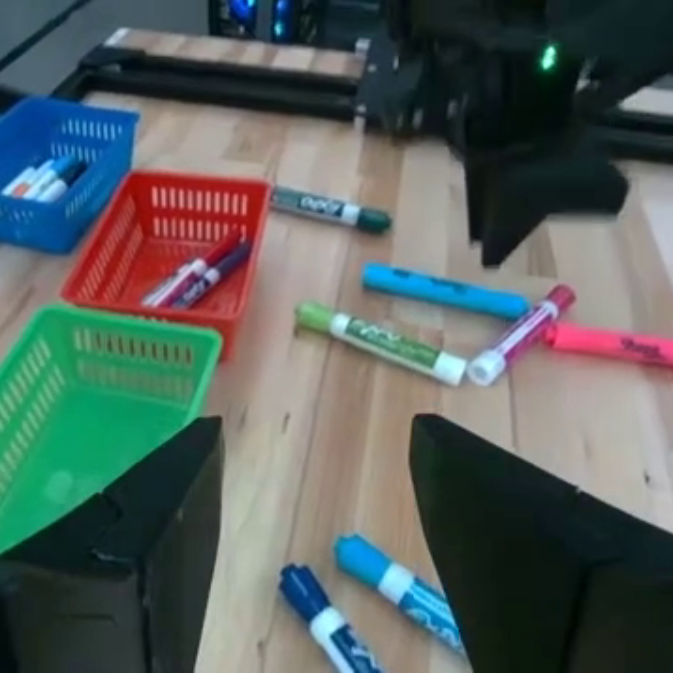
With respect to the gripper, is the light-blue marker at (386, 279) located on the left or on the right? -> right
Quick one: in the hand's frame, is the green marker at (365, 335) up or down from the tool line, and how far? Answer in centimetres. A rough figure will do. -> 8 centimetres down
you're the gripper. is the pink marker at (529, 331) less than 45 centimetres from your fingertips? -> yes
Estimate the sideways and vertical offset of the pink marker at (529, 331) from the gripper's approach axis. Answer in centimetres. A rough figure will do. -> 17 centimetres to the right and 8 centimetres down
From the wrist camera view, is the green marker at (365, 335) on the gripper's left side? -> no
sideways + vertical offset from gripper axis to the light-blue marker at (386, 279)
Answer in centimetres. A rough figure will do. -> 8 centimetres to the right and 6 centimetres down
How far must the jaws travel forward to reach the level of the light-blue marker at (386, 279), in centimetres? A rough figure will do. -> 35 centimetres
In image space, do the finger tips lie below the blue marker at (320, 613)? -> no
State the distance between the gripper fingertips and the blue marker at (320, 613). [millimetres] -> 207 millimetres
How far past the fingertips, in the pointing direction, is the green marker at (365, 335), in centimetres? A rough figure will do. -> 30 centimetres
